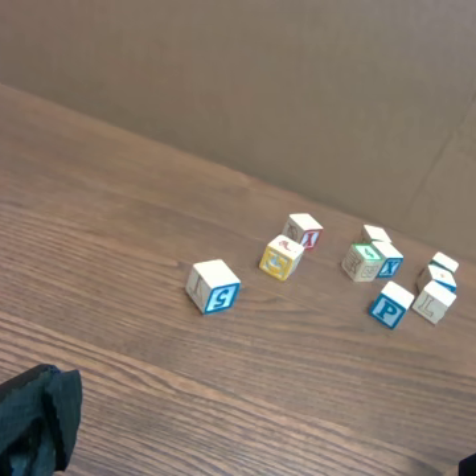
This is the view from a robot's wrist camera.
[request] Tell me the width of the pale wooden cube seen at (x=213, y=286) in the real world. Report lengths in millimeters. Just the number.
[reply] 38
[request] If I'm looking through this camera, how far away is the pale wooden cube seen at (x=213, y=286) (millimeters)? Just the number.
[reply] 340
